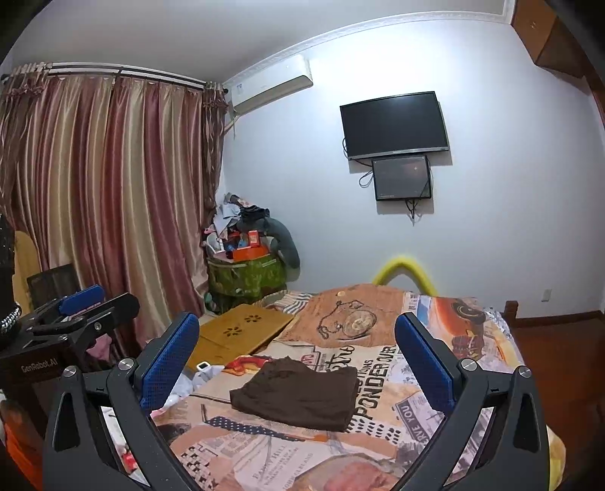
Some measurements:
Query: What is the distance between the camera and the point at (177, 212)?
a. 9 feet
b. 6 feet
c. 13 feet
d. 20 feet
Result: b.
Query: Now determine: the point at (147, 191) or the point at (470, 317), which is farther from the camera?
a. the point at (147, 191)
b. the point at (470, 317)
Result: a.
Query: Determine whether the point at (188, 427) is positioned at a distance of less than 2 feet from the camera.
a. No
b. Yes
Result: b.
